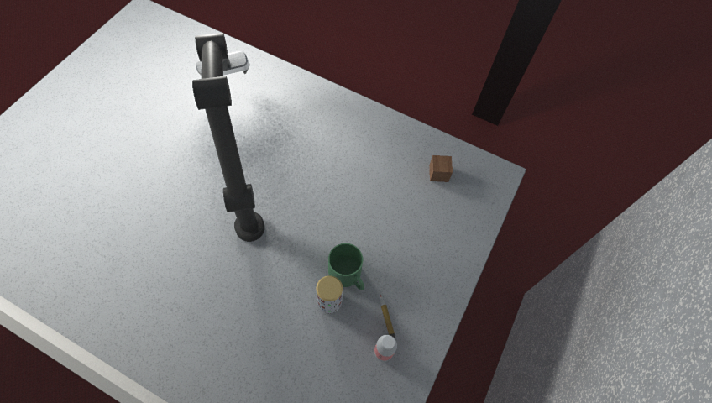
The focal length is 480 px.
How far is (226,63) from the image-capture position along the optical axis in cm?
131.4

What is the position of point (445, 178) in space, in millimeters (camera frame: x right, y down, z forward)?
(274, -71, 1465)

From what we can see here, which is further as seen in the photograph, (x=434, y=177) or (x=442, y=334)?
(x=434, y=177)

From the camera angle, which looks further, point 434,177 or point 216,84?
point 434,177

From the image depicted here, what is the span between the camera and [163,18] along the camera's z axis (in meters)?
1.756

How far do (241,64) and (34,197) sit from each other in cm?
72.0

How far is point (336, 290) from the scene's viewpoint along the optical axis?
1.183 metres

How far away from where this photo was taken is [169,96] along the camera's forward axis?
5.218ft

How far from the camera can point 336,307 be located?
124.3cm

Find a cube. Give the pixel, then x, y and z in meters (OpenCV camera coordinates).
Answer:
[441,168], at (0.256, -0.100, 1.438)

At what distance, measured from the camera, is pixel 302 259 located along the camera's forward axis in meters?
1.345

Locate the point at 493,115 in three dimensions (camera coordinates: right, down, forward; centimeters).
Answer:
(75.4, -47.3, 262.8)

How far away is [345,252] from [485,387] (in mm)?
1121

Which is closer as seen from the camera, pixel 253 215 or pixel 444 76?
pixel 253 215

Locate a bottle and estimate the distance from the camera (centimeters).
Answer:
(385, 348), 112.7 centimeters

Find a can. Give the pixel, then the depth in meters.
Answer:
[329, 294], 1.177 meters

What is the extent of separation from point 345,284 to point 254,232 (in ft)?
0.958

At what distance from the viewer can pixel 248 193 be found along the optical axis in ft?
3.894

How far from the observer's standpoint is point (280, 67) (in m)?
1.672

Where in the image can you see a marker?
(387, 318)

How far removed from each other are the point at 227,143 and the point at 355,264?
0.498 metres
